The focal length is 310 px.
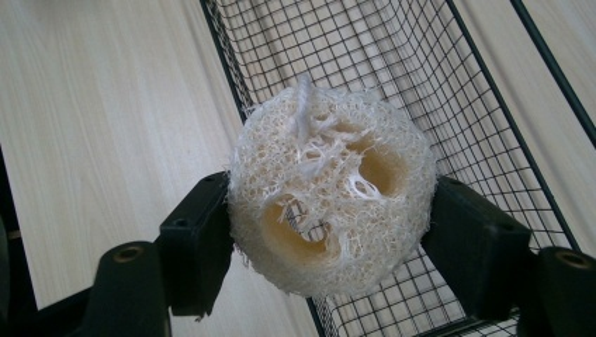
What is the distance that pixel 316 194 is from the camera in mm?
75

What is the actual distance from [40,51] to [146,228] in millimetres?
214

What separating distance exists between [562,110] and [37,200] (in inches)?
18.14

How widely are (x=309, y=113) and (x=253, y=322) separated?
0.733 feet

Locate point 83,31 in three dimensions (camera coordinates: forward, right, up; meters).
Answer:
(0.302, -0.213, 0.136)

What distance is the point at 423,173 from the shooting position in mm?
81

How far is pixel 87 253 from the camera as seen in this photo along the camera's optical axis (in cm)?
26.8

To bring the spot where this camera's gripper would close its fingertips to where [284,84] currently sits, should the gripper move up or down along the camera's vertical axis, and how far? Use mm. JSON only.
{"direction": "up", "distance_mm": 80}

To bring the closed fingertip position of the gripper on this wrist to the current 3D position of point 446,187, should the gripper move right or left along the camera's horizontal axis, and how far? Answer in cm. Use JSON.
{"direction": "right", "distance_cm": 3.2}

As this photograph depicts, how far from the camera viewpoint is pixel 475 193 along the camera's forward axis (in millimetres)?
82

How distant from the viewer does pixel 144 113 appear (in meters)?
0.282

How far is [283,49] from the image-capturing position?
276 millimetres

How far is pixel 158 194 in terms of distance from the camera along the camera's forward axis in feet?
0.885

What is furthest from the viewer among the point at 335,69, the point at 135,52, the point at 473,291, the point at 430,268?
the point at 135,52

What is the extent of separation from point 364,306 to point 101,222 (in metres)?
0.237

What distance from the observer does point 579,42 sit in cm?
25.0

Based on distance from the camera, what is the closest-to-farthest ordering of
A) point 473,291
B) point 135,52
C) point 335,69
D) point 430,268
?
point 473,291, point 430,268, point 335,69, point 135,52

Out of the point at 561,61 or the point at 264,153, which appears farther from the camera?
the point at 561,61

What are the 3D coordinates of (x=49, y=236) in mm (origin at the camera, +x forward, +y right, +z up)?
(273, -223, -62)

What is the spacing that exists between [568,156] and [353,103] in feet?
0.837

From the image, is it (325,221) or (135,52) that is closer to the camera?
(325,221)

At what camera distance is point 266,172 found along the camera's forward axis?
76 mm

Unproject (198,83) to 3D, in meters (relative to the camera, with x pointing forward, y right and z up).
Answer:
(0.281, -0.091, 0.078)

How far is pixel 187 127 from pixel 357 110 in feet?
0.754

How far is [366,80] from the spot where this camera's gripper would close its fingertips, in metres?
0.180

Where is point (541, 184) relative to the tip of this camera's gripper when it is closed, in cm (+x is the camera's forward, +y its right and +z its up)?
(5.9, 12.9, -0.3)

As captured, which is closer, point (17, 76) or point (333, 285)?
point (333, 285)
